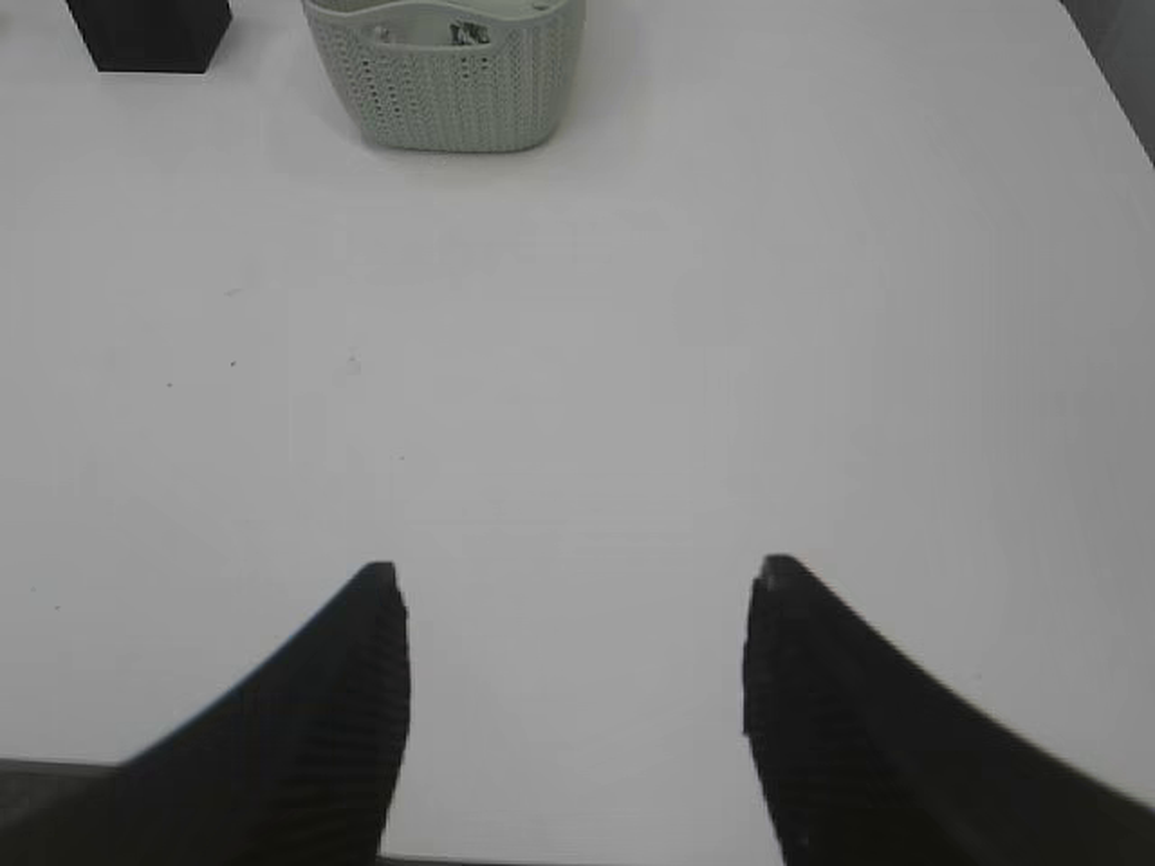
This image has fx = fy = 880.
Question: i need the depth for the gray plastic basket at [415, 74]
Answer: Its depth is about 478 millimetres.

